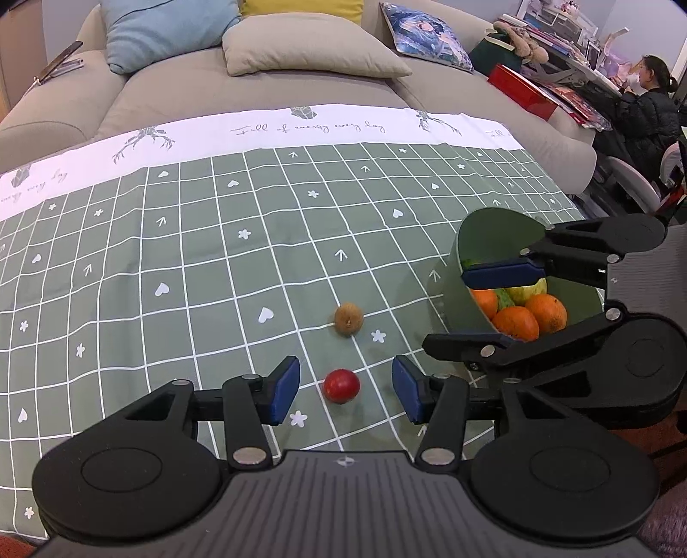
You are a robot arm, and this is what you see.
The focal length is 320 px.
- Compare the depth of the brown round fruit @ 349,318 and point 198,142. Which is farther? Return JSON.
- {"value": "point 198,142"}
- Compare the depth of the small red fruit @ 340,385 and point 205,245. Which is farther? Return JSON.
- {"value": "point 205,245"}
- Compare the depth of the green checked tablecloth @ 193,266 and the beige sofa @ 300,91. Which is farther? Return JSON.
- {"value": "beige sofa"}
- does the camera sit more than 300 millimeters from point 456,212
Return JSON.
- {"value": true}
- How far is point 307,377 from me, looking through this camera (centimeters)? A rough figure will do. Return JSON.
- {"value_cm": 26}
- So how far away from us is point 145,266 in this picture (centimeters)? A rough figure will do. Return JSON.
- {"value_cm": 28}
